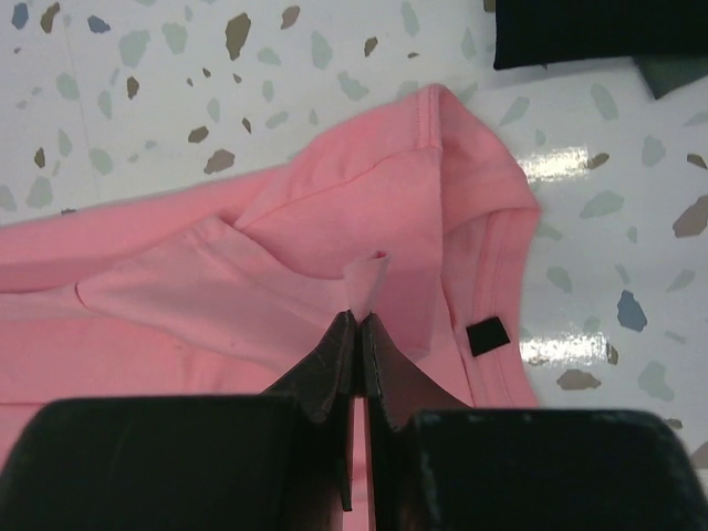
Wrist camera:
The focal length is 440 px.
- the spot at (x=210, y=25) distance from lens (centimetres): 24.5
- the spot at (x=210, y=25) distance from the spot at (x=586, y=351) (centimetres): 27.3
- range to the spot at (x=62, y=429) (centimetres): 3.2
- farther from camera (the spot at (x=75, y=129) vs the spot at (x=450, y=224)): spot at (x=75, y=129)
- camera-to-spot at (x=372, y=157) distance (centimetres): 22.1
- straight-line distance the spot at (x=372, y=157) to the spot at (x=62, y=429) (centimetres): 20.3
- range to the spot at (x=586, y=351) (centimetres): 22.5
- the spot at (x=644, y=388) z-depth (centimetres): 22.1
